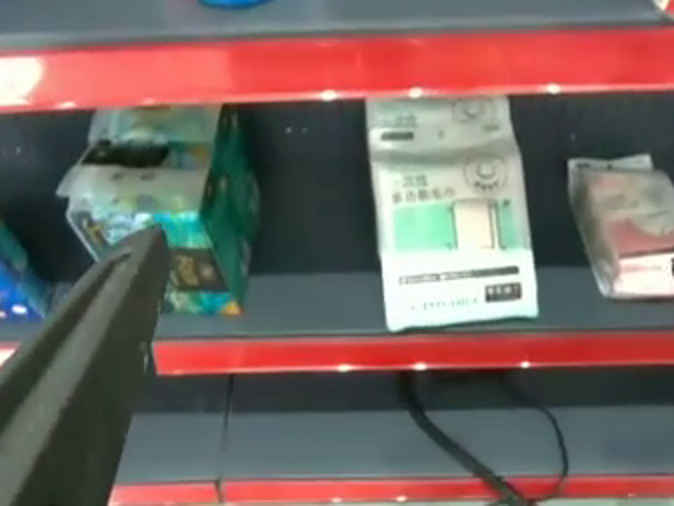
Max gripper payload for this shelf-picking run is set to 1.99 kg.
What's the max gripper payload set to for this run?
1.99 kg

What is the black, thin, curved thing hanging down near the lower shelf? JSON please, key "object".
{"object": "cable"}

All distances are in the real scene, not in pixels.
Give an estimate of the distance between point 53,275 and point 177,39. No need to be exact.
475 millimeters.

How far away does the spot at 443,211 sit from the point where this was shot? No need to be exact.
728 millimeters.

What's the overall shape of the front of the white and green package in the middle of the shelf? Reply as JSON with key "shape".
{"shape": "rectangular"}

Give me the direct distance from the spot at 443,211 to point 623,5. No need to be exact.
332 millimeters.

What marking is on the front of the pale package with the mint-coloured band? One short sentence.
It has printed Chinese characters on its front.

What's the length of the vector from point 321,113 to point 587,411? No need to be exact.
652 millimeters.

